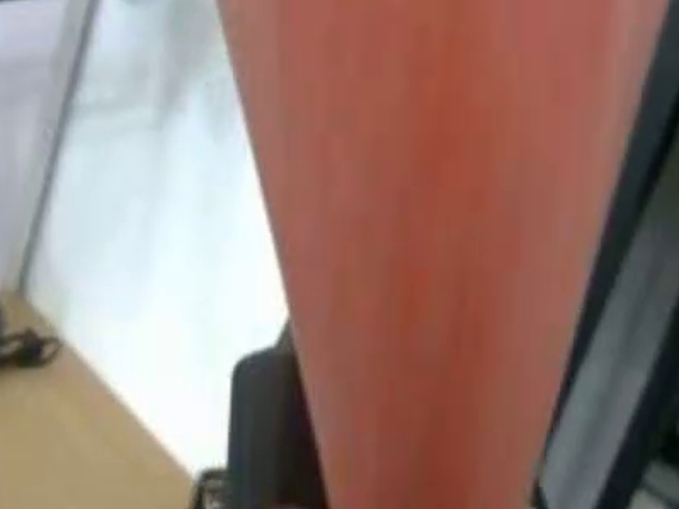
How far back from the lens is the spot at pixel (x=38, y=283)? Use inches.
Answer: Looks like 42.0 inches.
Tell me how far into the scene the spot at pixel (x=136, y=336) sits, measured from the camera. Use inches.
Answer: The camera is 37.5 inches from the spot at pixel (x=136, y=336).
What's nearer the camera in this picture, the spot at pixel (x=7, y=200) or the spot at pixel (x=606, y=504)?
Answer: Pretty sure it's the spot at pixel (x=7, y=200).
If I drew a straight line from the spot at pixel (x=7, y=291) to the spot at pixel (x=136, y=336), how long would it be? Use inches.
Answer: Estimated: 8.9 inches.
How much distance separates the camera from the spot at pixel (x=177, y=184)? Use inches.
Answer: That's 36.8 inches.
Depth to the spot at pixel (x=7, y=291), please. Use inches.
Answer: It's 41.6 inches away.
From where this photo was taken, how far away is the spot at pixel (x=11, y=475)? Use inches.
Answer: 28.8 inches from the camera.
